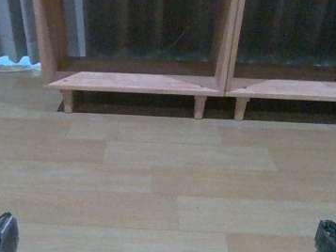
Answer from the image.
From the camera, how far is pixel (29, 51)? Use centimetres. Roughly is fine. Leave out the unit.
168
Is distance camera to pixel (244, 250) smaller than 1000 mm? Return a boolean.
True
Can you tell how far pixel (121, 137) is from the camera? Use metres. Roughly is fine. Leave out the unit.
1.16
